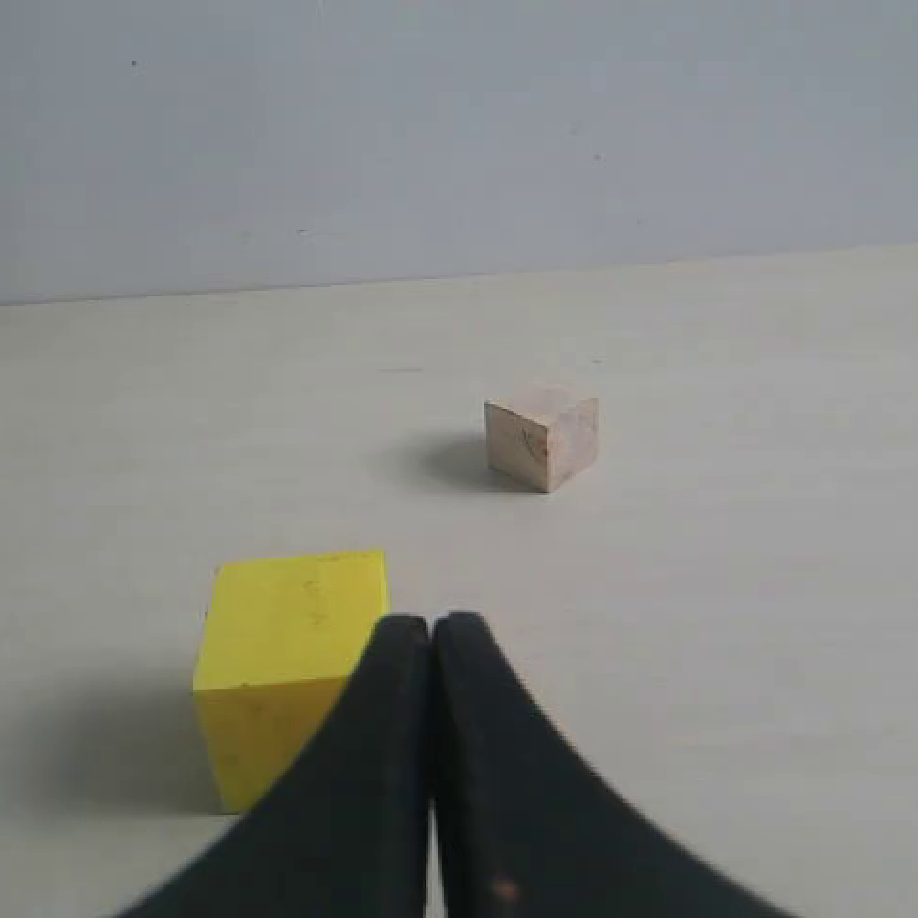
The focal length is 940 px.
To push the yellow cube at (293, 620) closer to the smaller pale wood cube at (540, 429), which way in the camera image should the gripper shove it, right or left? right
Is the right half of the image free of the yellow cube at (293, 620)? yes
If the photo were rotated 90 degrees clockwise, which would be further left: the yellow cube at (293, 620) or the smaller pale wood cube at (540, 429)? the yellow cube
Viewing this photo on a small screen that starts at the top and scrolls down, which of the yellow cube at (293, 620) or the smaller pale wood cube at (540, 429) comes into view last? the yellow cube
